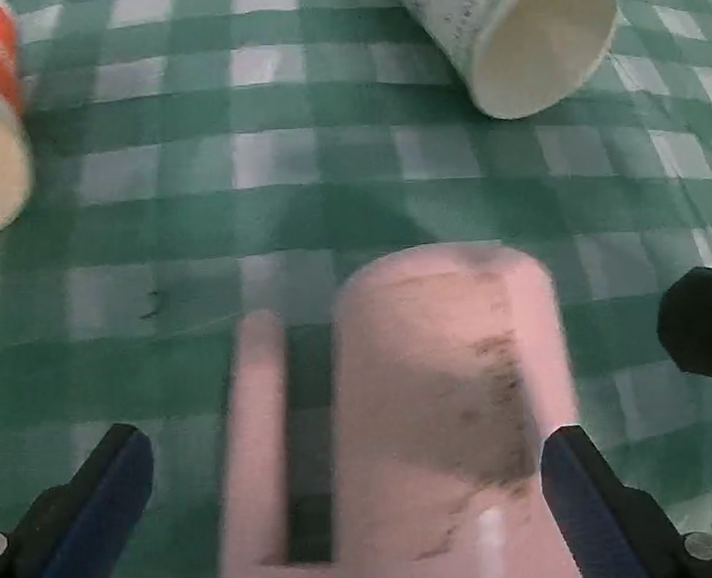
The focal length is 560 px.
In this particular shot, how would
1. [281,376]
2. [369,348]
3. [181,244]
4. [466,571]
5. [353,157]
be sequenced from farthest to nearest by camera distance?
[353,157] → [181,244] → [281,376] → [369,348] → [466,571]

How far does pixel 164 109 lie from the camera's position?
24.0 cm

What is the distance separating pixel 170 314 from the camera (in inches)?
7.99

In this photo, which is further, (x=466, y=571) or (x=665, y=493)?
(x=665, y=493)

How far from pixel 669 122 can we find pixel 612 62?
4.7 centimetres

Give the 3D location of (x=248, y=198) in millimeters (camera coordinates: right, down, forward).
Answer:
(-44, -37, 225)

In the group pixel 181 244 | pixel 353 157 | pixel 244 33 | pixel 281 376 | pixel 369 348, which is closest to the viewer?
pixel 369 348

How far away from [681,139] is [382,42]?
170mm

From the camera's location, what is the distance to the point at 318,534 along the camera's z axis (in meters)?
0.18

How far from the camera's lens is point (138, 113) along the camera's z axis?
0.24 meters

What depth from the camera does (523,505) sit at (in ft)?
0.39

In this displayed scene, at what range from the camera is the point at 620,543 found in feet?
0.25

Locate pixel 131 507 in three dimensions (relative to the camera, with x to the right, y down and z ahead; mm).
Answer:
(-43, 42, 97)

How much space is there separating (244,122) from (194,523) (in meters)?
0.17

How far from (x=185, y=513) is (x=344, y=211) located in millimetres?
131

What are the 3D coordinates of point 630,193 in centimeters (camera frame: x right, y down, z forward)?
(13.1, -4.5, 24.4)

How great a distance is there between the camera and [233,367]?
0.20 metres

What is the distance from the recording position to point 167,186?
224mm

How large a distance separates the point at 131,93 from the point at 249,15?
0.08m

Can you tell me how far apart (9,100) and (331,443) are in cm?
18.6

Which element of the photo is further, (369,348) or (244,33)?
(244,33)

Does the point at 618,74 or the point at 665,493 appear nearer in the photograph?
the point at 665,493

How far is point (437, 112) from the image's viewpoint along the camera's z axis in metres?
0.25
